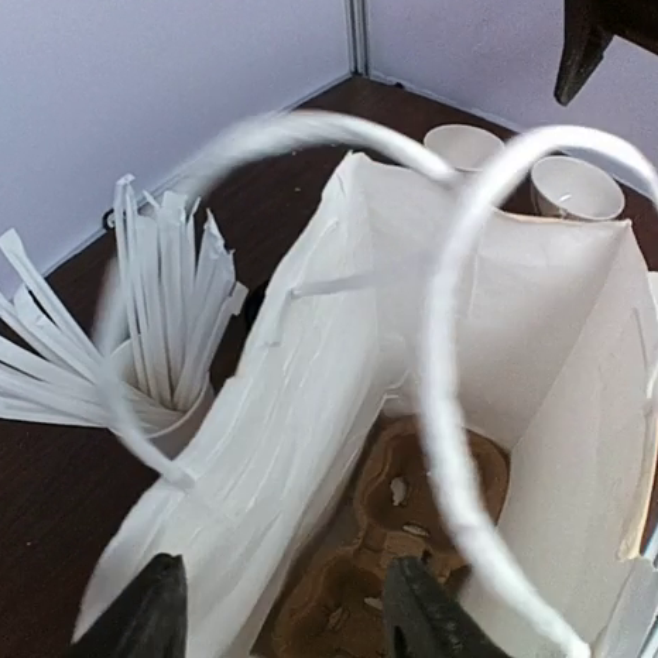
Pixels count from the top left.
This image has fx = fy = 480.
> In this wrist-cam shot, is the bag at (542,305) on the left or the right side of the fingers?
right
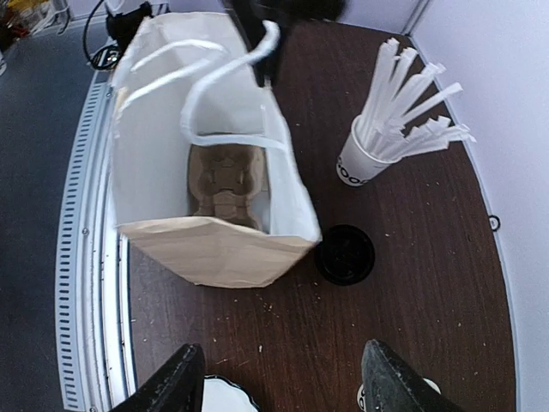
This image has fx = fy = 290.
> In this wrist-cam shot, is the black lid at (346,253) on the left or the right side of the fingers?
right
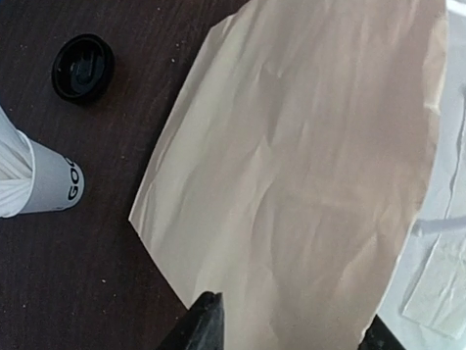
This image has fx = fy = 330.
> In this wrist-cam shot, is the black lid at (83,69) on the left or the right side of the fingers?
left
